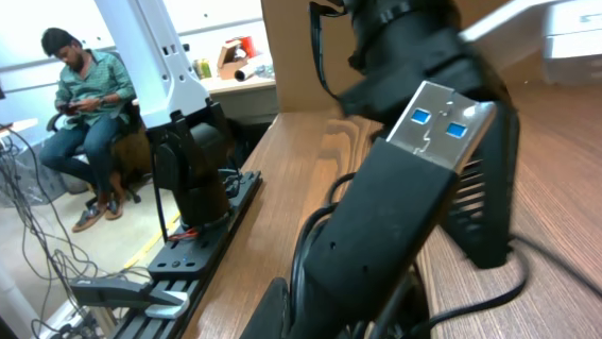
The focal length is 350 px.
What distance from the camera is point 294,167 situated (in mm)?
603

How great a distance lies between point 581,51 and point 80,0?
2939 millimetres

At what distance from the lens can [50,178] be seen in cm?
265.4

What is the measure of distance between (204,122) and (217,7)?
220.0cm

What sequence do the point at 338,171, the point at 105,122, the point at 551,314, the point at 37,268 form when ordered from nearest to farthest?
the point at 551,314 < the point at 338,171 < the point at 37,268 < the point at 105,122

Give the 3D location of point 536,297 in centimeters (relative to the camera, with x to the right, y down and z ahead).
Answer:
(19.9, 10.7, 28.9)

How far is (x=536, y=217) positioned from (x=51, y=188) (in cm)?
318.9

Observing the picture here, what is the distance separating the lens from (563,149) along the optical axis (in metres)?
0.50

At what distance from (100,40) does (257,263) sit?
2669 mm

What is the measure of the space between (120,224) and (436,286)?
7.452 ft

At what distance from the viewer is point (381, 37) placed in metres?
0.19

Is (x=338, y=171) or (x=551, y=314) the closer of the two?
(x=551, y=314)

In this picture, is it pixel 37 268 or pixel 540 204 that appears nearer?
pixel 540 204

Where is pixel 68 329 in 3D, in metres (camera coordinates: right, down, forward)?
(-0.970, 0.669, 1.419)

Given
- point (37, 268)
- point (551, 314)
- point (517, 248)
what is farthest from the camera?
point (37, 268)

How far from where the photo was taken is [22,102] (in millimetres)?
2676

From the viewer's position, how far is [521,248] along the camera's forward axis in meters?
0.34

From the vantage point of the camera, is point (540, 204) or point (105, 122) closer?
point (540, 204)

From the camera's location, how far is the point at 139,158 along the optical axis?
246.1 centimetres

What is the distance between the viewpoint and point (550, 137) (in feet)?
1.77

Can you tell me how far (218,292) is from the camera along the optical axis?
35.9 cm

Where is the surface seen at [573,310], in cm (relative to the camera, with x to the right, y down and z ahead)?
(21.7, 11.2, 27.2)

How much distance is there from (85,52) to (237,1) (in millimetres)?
1051
